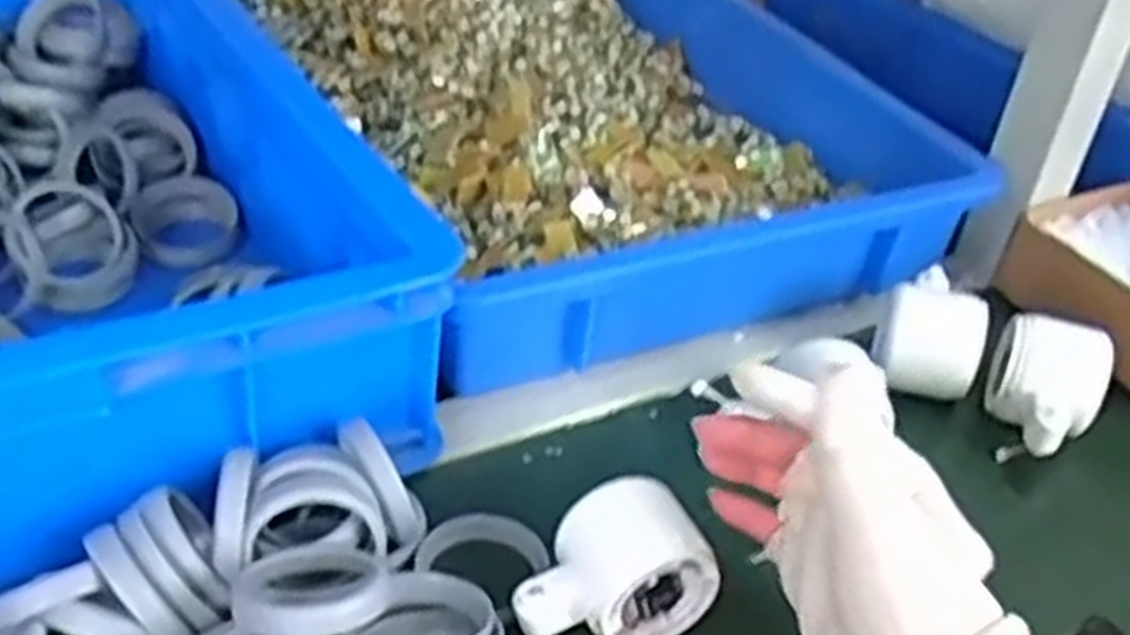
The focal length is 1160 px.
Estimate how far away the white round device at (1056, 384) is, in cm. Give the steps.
Endpoints: (1071, 321), (1033, 457)
Actual span ≈ 7.5 cm
Apparent span = sqrt((1071 - 1033)^2 + (457 - 321)^2) = 141 px
Depth = focal length * actual span / apparent span = 1160 * 7.5 / 141 = 61.7 cm
